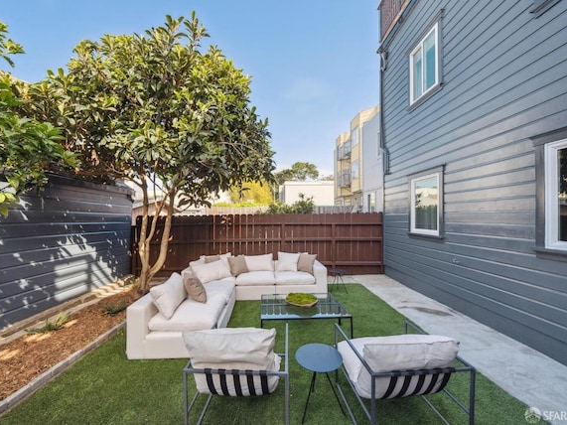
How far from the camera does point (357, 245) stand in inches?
299

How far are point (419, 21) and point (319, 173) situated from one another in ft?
136

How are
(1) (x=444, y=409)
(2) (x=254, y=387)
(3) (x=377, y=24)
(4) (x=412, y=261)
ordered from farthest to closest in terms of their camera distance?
(3) (x=377, y=24) → (4) (x=412, y=261) → (1) (x=444, y=409) → (2) (x=254, y=387)

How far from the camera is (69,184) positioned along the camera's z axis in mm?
4849

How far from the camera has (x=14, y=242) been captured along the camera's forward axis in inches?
149

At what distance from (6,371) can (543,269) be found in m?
6.15

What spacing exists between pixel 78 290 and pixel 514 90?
8065mm

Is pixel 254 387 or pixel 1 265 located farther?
pixel 1 265

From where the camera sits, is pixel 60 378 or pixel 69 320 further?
pixel 69 320

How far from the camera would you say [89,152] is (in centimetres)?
452

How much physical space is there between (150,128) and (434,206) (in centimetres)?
549

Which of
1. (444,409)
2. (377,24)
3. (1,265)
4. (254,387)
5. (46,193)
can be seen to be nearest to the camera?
(254,387)

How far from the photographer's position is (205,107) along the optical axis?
13.1 ft

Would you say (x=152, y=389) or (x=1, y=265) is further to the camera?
(x=1, y=265)

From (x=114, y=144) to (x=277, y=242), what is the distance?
472cm

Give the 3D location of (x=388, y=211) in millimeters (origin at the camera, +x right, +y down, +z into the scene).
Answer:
(2896, -38, 7300)

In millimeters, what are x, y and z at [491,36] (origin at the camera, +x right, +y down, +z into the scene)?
(3055, -2602, 3955)

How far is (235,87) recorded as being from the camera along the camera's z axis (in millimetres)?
4666

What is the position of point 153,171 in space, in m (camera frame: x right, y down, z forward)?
(-2.32, -0.73, 4.52)

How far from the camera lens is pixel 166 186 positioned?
4717mm

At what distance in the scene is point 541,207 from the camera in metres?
3.20

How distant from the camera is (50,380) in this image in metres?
2.58

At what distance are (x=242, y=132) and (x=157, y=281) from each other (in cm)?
463
